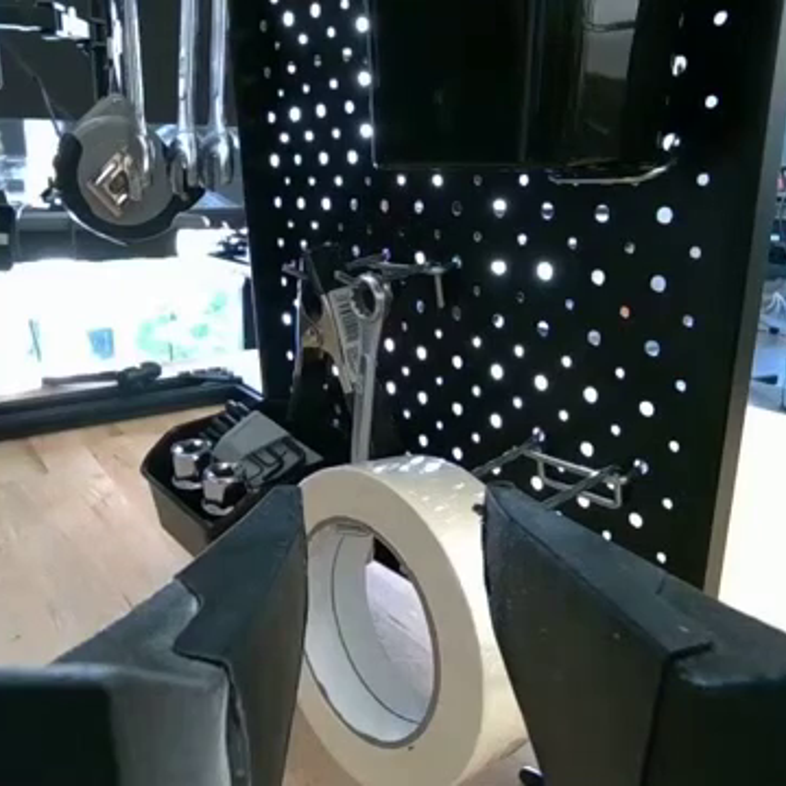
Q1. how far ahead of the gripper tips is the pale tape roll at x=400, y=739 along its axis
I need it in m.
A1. 0.097 m

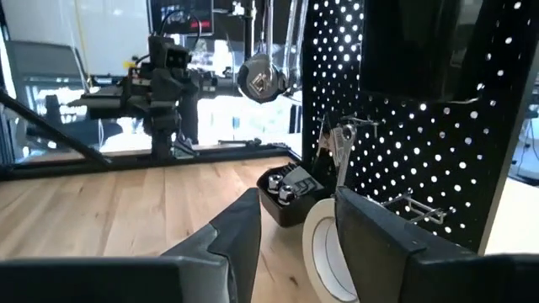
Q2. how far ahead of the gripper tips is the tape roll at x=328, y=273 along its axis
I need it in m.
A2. 0.137 m

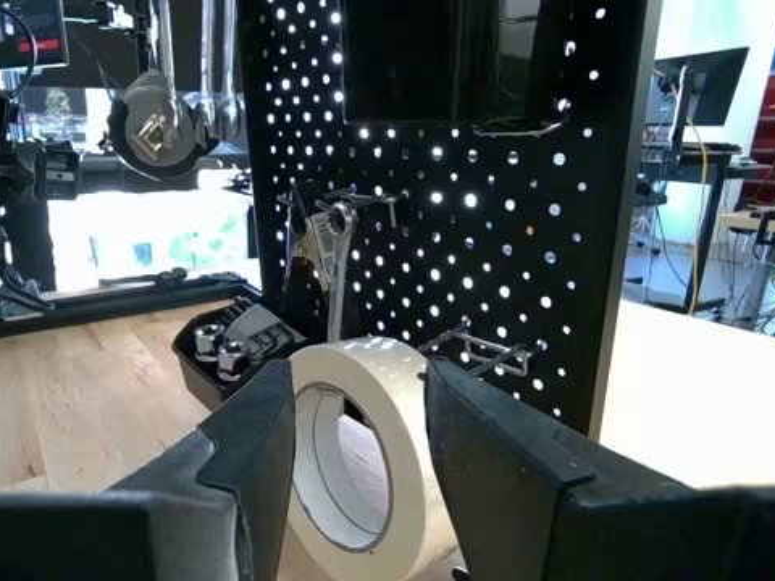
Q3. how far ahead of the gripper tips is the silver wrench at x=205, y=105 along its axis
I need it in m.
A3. 0.283 m

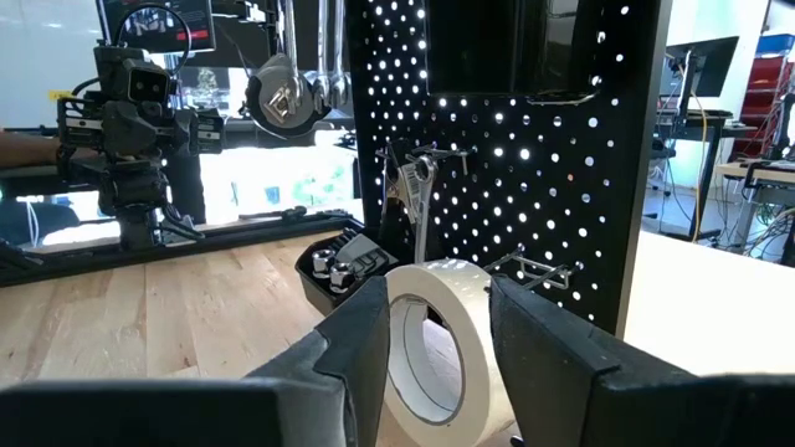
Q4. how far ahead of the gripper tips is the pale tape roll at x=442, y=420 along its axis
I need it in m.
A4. 0.097 m

